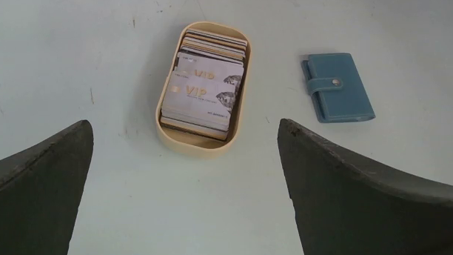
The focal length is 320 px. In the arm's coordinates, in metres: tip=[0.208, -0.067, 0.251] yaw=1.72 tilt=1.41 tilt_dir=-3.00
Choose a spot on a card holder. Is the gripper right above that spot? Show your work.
Card holder: at (335, 89)
Where the gripper would land: (168, 214)
Error right in the image ≈ 0.227 m
Error up in the image ≈ 0.164 m
Image right, in the arm's axes = (cos(yaw), sin(yaw)) = (cos(1.72), sin(1.72)) = (-0.149, 0.989)
Image up, in the arm's axes = (-sin(yaw), cos(yaw)) = (-0.989, -0.149)
Move = error right × image right + error up × image up = 0.227 × (-0.149, 0.989) + 0.164 × (-0.989, -0.149) = (-0.196, 0.200) m
Goal = tip + move = (0.208, -0.067) + (-0.196, 0.200) = (0.012, 0.133) m
Distance to move = √((-0.196)² + 0.200²) = 0.280 m
Lined up (within 0.02 m)? 0.280 ≥ 0.02, so no
